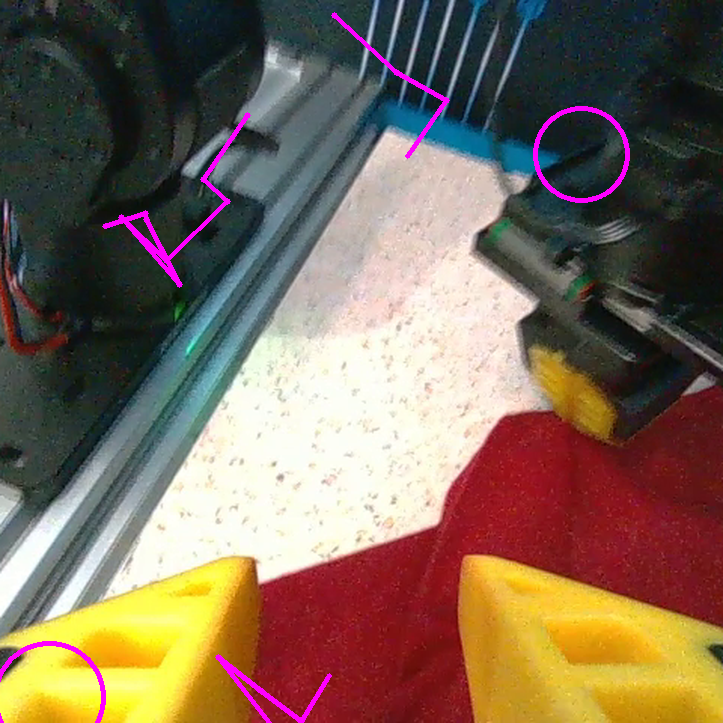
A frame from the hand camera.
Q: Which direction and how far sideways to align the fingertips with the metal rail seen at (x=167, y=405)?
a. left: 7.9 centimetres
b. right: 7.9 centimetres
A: a.
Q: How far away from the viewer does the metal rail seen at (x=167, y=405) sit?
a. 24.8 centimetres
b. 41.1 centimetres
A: a.
